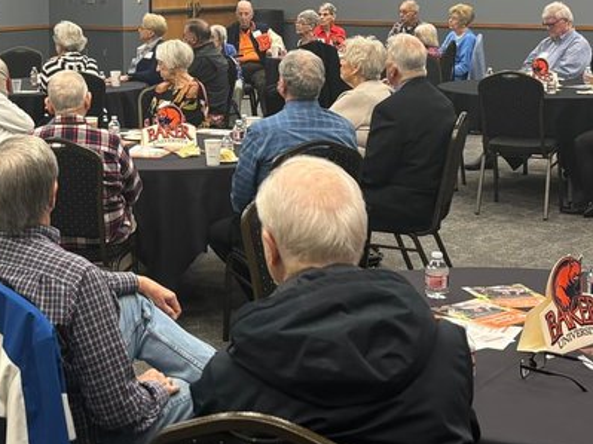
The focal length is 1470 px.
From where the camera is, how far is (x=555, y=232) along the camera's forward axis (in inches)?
350

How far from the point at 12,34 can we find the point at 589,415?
14779 mm

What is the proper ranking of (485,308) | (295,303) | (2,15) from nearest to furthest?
1. (295,303)
2. (485,308)
3. (2,15)

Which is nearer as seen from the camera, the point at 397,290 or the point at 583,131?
the point at 397,290

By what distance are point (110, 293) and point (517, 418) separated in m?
0.92

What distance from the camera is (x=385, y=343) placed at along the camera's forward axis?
8.01ft

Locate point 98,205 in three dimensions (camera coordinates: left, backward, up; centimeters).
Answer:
(80, -588, 7)

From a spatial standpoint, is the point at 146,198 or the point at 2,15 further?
the point at 2,15

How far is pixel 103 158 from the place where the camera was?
5.93 metres

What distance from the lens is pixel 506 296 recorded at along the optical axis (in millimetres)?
4048

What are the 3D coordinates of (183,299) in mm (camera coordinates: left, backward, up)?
(540, -6991, -369)

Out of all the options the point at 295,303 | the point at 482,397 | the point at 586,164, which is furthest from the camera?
the point at 586,164

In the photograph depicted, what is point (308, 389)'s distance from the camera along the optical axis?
246cm

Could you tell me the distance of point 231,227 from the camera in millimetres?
6376

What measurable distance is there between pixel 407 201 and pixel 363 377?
14.1 ft

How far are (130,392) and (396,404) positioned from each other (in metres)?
0.89

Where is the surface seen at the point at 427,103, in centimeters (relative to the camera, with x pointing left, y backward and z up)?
(-57, -657, 52)

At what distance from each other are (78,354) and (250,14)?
10473 mm

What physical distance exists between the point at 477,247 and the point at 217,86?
263cm

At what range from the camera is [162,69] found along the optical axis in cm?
859

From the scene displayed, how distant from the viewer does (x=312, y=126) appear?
237 inches

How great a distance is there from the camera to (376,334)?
2.45 m

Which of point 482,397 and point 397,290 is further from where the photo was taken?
point 482,397
